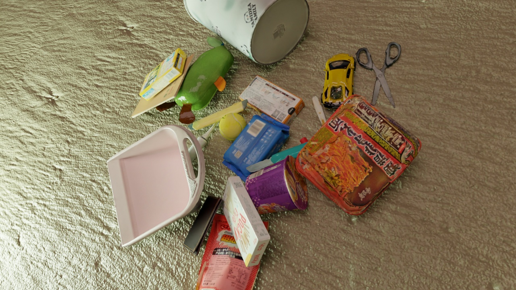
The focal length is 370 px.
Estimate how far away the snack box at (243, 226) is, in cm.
71.3
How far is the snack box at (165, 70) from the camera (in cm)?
96.5
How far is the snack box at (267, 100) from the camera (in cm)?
88.5
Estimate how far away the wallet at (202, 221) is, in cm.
78.4
